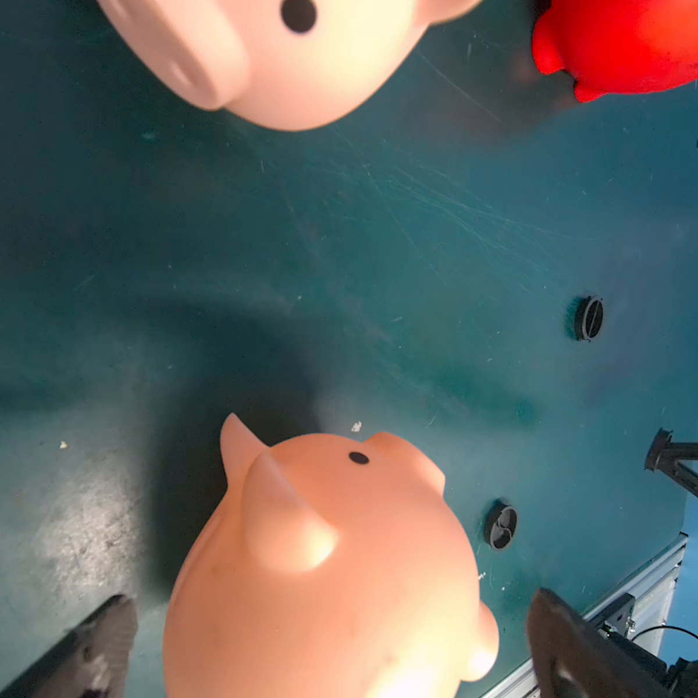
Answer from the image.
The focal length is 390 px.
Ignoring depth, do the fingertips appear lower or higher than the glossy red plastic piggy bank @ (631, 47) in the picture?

The fingertips are lower in the picture.

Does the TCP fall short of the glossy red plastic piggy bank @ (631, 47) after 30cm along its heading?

No

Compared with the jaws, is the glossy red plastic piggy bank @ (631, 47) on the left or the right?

The glossy red plastic piggy bank @ (631, 47) lies to the gripper's right.

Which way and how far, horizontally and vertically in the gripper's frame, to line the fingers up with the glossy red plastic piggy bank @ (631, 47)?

To line the gripper up with the glossy red plastic piggy bank @ (631, 47) in its own frame, it should move 14.4cm right and 13.0cm up.

